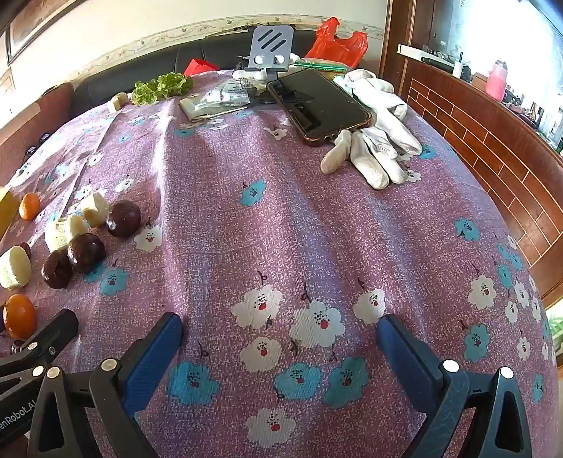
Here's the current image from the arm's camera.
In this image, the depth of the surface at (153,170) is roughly 192 mm.
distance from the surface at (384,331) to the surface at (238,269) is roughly 83 mm
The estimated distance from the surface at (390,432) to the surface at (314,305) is 76 mm.
